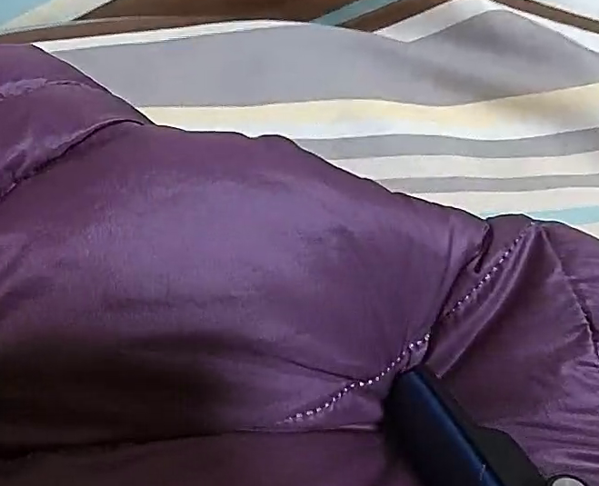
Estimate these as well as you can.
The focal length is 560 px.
in the picture how much farther away the spot at column 524, row 168 is than the spot at column 419, row 452
10.1 centimetres
Point to a puffy purple quilted jacket. Answer 'not visible' if you can't see it.
column 164, row 233
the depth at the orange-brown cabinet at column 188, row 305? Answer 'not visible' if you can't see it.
not visible
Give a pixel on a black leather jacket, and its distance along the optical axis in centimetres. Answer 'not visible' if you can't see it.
not visible
Of the two, the spot at column 114, row 145 and the spot at column 477, row 49, which is closest to the camera?
the spot at column 114, row 145
